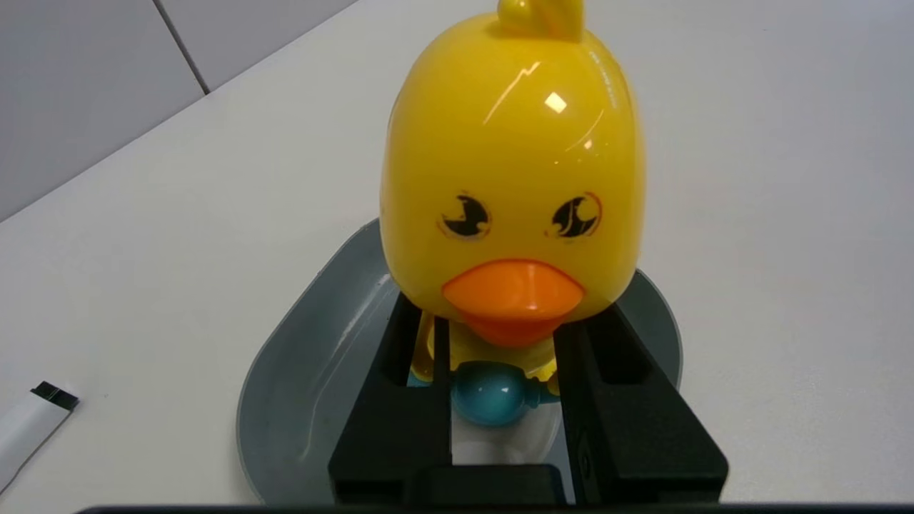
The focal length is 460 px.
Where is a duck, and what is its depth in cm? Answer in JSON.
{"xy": [512, 173], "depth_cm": 7.4}
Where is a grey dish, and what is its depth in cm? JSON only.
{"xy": [309, 368], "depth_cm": 17.4}
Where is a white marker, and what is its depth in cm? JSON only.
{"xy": [39, 412], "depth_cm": 17.0}
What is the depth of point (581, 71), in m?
0.07
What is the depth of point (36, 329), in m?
0.21
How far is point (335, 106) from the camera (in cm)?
29.9
